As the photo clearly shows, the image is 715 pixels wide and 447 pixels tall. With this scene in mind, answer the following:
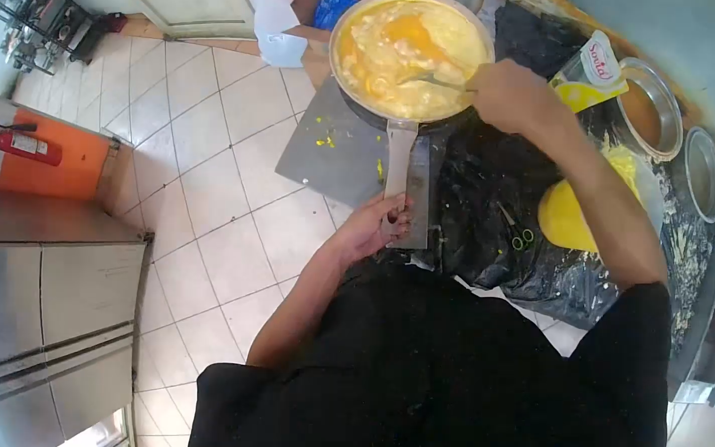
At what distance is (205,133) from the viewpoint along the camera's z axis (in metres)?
1.548

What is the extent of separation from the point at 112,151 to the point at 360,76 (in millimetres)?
1973

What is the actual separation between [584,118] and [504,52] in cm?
28.5

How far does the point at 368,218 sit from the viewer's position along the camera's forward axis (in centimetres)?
44.7

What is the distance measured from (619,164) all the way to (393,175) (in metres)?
0.458

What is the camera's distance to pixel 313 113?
2.351ft

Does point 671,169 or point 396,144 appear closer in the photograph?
point 396,144

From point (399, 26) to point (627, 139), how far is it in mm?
702

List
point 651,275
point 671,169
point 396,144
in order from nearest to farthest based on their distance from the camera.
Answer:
point 651,275 → point 396,144 → point 671,169

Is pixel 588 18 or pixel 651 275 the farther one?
pixel 588 18

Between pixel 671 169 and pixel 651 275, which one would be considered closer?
pixel 651 275

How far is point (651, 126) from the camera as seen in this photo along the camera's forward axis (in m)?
0.582

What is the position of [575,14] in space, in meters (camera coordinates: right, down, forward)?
(0.656, -0.660, 0.609)

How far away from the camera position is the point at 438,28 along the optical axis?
0.494 metres

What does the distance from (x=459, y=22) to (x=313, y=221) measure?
118.3cm

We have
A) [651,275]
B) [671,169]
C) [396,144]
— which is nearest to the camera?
[651,275]

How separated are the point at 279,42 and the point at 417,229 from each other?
1.221 meters

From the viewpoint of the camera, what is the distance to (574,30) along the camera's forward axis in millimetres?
636

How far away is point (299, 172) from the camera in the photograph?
0.710 metres

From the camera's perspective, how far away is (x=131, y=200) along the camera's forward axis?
156.5cm

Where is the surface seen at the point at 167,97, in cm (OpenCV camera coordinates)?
(-118.4, -75.9, 152.2)

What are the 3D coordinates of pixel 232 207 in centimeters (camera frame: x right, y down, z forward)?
(-66.7, -8.4, 154.7)

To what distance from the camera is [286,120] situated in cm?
154.8
